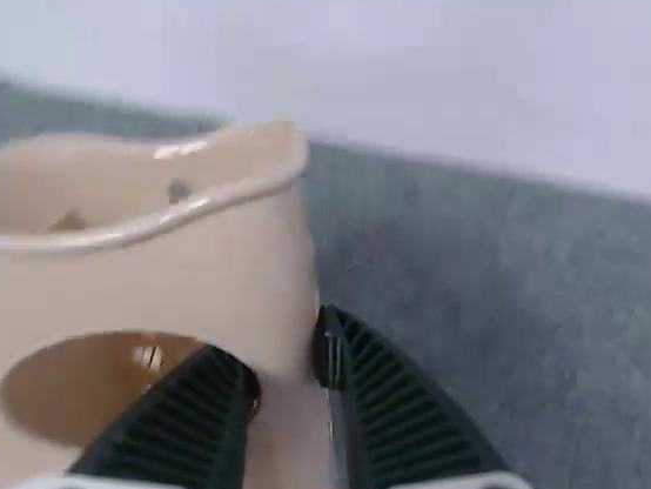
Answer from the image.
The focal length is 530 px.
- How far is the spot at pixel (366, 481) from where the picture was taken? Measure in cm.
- I'd say 8.2cm.
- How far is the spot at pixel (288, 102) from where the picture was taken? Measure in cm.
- I'd say 46.7cm.
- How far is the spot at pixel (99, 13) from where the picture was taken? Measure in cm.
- I'd say 42.0cm.
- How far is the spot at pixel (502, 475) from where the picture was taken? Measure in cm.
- I'd say 7.7cm.
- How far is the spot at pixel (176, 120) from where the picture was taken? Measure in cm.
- I'd say 48.9cm.
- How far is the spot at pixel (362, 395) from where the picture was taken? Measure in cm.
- I'd say 10.2cm.
